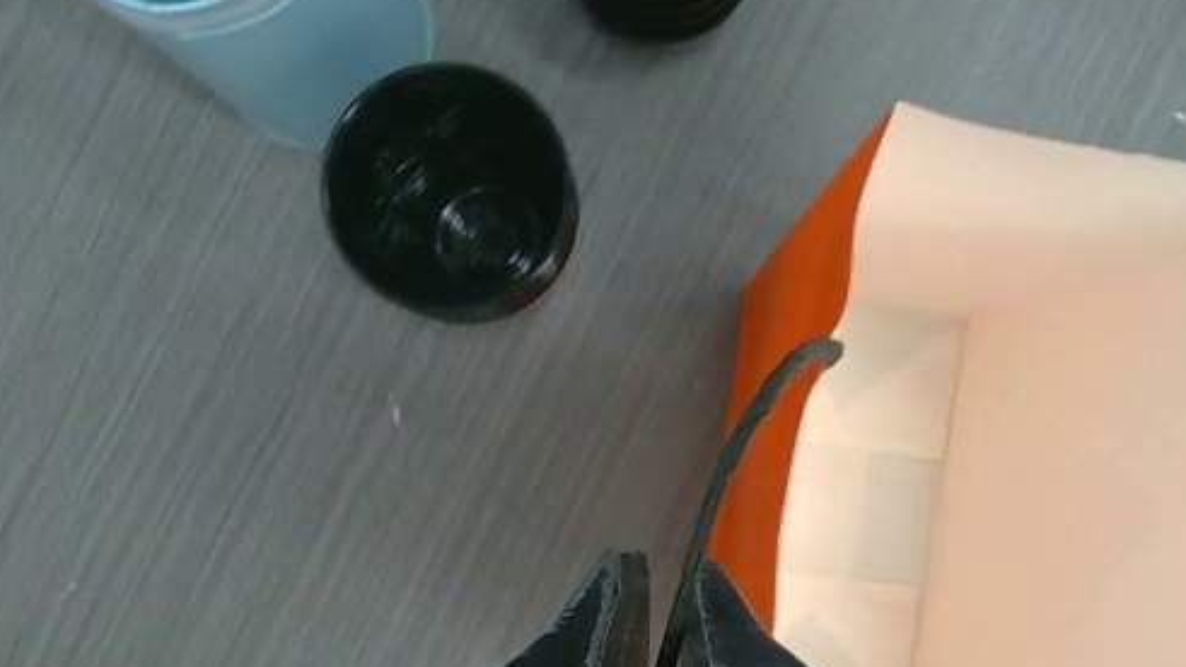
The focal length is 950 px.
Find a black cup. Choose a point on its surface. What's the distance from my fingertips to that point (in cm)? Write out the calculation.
Where the fingertips would meet: at (659, 568), depth ≈ 14.9 cm
Black cup: at (450, 192), depth ≈ 40.9 cm
Forward = object depth − fingertip depth = 40.9 − 14.9 = 26.0 cm
Right of the fingertips ≈ -9.6 cm
Down from the fingertips ≈ -13.0 cm
Straight-line distance = √(forward² + right² + down²) = √(26.0² + (-9.6)² + (-13.0)²) = 30.6 cm
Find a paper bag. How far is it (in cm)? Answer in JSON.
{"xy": [1056, 482], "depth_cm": 34.9}
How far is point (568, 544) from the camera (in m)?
0.47
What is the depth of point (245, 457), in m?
0.46
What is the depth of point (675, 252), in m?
0.47
